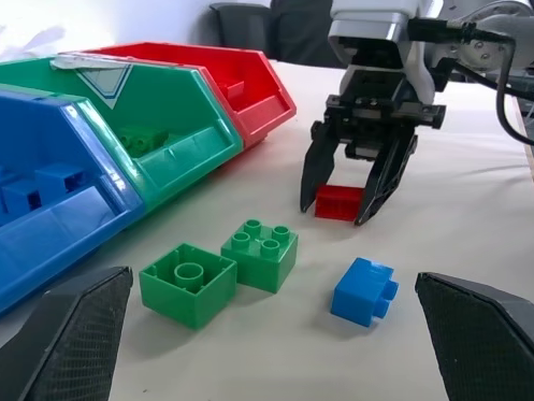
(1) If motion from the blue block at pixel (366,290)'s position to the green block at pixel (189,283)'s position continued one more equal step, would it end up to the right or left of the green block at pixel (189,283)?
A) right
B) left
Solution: B
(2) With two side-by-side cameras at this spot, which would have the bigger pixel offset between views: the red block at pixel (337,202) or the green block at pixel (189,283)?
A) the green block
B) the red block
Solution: A
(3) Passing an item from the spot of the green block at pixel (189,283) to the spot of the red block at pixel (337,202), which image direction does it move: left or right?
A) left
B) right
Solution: B
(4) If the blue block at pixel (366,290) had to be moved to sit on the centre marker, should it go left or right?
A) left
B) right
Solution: A
